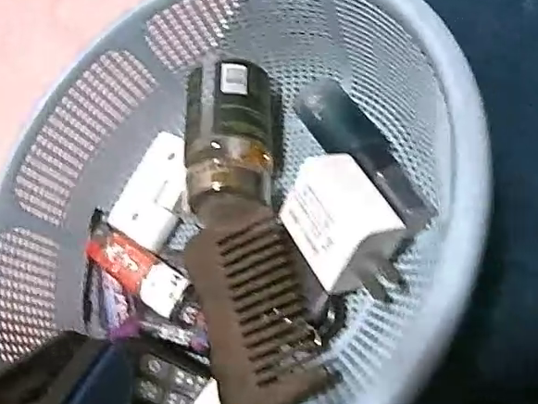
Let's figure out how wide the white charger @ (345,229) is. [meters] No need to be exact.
0.04 meters.
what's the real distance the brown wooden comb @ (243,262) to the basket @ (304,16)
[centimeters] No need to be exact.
12 centimeters.
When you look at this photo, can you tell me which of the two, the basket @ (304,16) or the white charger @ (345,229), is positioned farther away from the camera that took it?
The basket.
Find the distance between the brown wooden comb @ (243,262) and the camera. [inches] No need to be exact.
10 inches.
